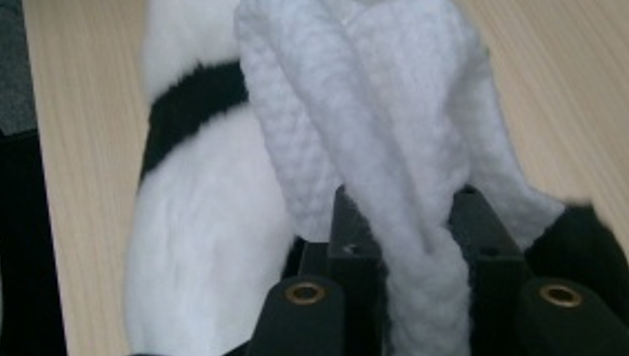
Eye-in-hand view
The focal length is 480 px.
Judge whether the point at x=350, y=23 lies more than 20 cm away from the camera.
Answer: Nope.
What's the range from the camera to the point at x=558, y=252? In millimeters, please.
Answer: I'd say 105 mm.
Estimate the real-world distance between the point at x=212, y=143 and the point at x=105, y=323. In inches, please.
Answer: I get 6.0 in.
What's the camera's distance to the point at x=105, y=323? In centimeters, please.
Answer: 24.6 cm or so.
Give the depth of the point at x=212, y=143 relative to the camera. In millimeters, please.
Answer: Roughly 141 mm.
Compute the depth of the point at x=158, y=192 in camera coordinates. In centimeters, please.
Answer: 14.4 cm from the camera.
